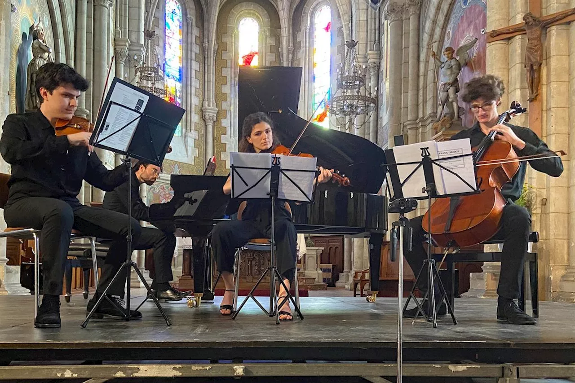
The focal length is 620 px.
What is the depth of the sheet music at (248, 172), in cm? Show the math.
Opposite edges: (250, 152), (250, 198)
Real size ≈ 29.3 cm
Size in the image = 198 - 152 = 46 px
Distance = focal length · real size / size in the image = 620 · 29.3 / 46 = 394.9 cm
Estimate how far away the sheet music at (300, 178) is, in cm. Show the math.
Opposite edges: (298, 155), (298, 202)
Real size ≈ 29.9 cm
Size in the image = 202 - 155 = 47 px
Distance = focal length · real size / size in the image = 620 · 29.9 / 47 = 394.4 cm
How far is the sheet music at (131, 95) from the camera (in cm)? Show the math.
Opposite edges: (111, 90), (147, 103)
Real size ≈ 21.5 cm
Size in the image = √((147 - 111)² + (103 - 90)²) = 38 px
Distance = focal length · real size / size in the image = 620 · 21.5 / 38 = 350.8 cm
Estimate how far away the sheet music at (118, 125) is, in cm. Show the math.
Opposite edges: (125, 107), (108, 150)
Real size ≈ 26.2 cm
Size in the image = √((125 - 108)² + (150 - 107)²) = 46 px
Distance = focal length · real size / size in the image = 620 · 26.2 / 46 = 353.1 cm
